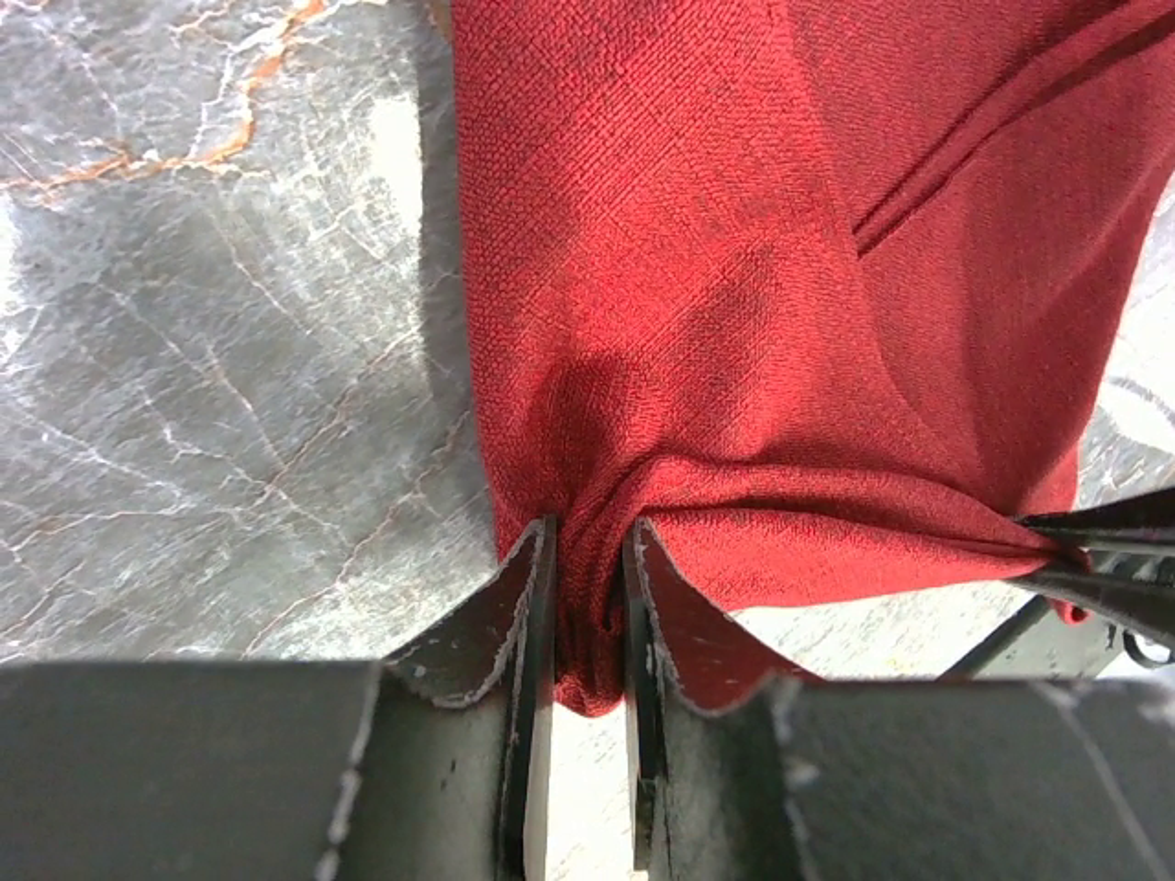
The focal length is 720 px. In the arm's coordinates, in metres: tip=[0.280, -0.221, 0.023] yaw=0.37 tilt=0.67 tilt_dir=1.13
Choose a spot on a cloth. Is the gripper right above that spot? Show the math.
Cloth: pixel (801, 252)
Spot straight below the gripper: (589, 533)
Offset right in the picture: about 0.059 m
Offset up in the picture: about 0.051 m
Picture right, in the arm's axes = (cos(yaw), sin(yaw)) = (cos(0.37), sin(0.37)) = (0.932, 0.362)
Picture up, in the arm's axes = (-sin(yaw), cos(yaw)) = (-0.362, 0.932)
Move = offset right * picture right + offset up * picture up = 0.059 * (0.932, 0.362) + 0.051 * (-0.362, 0.932) = (0.037, 0.069) m
Goal = tip + move = (0.280, -0.221) + (0.037, 0.069) = (0.317, -0.152) m
Length of the move = sqrt(0.037^2 + 0.069^2) = 0.078 m
Lined up (within 0.02 m)? 0.078 >= 0.02, so no
